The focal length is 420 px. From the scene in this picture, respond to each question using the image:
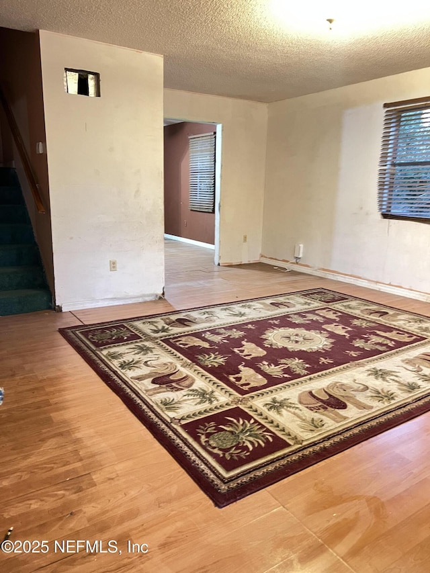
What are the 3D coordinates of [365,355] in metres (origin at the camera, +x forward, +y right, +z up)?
(3.05, 1.11, -0.50)

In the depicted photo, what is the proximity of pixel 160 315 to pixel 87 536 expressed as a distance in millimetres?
2554

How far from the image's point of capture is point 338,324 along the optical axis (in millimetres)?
3732

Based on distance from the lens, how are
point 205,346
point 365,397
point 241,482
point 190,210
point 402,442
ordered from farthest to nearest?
1. point 190,210
2. point 205,346
3. point 365,397
4. point 402,442
5. point 241,482

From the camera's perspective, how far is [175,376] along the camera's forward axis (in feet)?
8.72

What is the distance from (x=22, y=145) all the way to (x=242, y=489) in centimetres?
422

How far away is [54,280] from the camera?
394 cm

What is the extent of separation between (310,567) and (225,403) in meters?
1.05

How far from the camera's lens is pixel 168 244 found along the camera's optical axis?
8766 mm

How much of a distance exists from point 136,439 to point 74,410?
1.50ft

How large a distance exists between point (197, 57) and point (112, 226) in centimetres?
186

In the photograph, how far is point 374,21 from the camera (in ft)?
10.3

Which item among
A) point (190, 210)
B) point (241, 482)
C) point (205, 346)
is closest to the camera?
point (241, 482)

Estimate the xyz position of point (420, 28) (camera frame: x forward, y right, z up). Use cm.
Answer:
(325, 160, 201)

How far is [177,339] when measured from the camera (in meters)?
3.29

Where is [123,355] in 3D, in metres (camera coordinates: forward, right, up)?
(2.97, -0.65, -0.49)

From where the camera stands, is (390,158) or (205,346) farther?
(390,158)

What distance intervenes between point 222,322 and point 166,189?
649 centimetres

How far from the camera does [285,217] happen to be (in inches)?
247

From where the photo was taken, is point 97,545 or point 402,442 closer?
point 97,545

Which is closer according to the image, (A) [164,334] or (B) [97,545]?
(B) [97,545]

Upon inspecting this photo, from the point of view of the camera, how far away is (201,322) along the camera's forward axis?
147 inches

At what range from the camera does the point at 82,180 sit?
3.87 meters
